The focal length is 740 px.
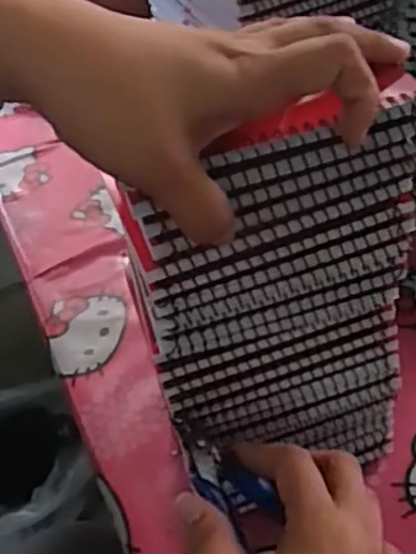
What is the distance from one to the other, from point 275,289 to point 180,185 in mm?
101

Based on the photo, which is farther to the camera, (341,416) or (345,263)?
(341,416)

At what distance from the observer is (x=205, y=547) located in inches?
13.49

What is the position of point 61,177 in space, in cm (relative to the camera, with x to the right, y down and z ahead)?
(-14.9, -10.3, 75.5)

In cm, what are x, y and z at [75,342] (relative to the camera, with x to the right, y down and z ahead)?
(-10.4, 5.0, 60.5)

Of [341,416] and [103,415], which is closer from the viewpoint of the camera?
[341,416]

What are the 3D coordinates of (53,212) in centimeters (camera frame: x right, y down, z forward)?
(-14.8, -6.3, 72.0)

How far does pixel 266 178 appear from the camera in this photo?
0.992 ft

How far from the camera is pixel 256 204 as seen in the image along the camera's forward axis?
31.1 centimetres

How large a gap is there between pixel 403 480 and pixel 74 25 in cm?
36.2

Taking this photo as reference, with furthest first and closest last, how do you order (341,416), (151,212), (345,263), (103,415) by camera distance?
(103,415)
(341,416)
(345,263)
(151,212)

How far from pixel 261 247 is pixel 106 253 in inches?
14.08

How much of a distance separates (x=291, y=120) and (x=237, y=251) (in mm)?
64

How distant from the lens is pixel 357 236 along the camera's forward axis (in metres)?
0.345

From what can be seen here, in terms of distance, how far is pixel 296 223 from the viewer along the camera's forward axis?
12.99 inches

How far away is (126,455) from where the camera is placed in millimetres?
526

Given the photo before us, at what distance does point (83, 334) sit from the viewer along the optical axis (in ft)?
1.997

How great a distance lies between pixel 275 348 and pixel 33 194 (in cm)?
42.6

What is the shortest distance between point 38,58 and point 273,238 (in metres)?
0.129

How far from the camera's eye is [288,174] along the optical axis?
304 millimetres

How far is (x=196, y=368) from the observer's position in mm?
383

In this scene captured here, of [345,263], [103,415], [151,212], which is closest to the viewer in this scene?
[151,212]
